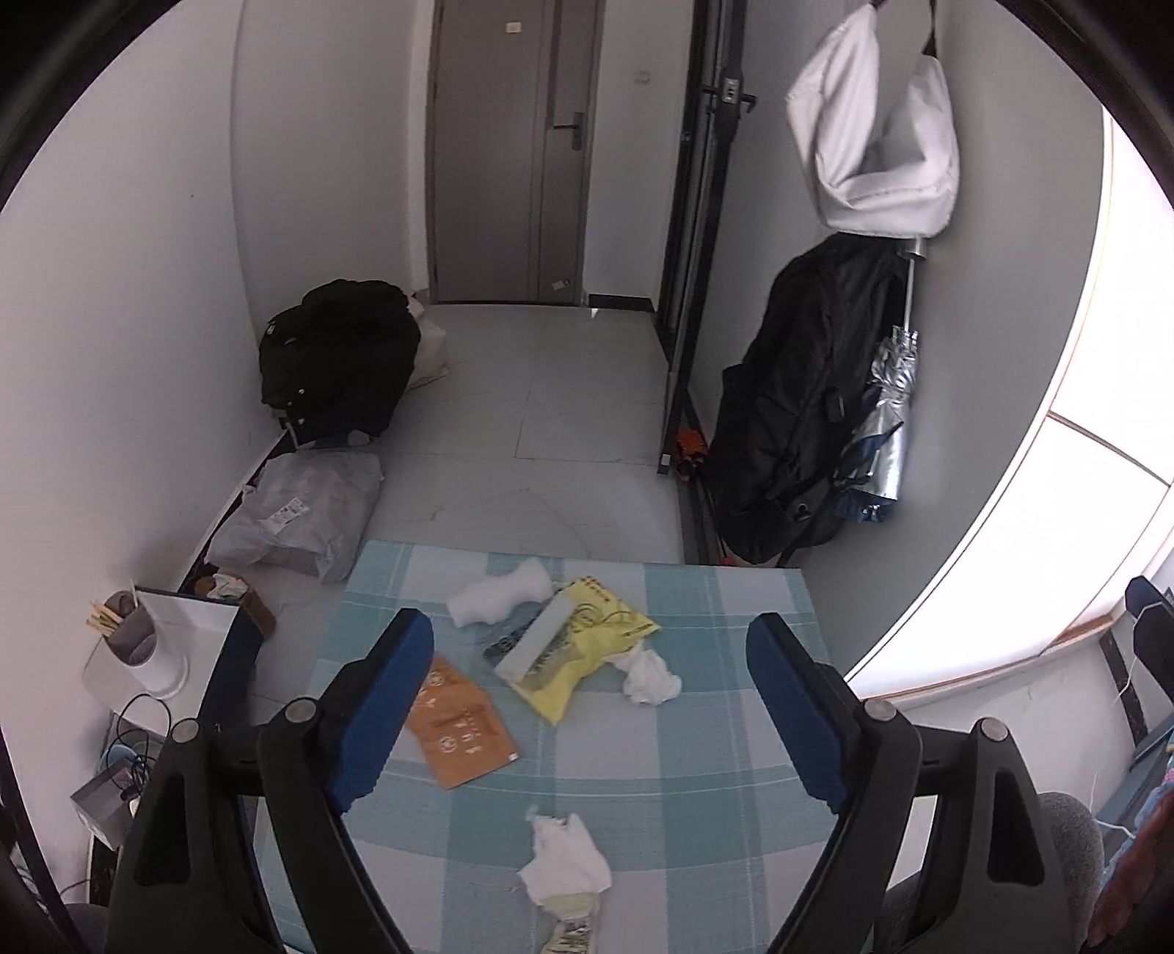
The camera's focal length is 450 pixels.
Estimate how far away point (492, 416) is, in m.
1.38
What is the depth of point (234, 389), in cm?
86.9
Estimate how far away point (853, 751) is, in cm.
6.1
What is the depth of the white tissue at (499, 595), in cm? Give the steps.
Real size ≈ 8.7 cm
Endpoints: (451, 618), (547, 574)
Size in pixels = √((547 - 451)² + (618 - 574)²) = 106 px
Depth = focal length · real size / size in pixels = 450 · 8.7 / 106 = 36.9 cm
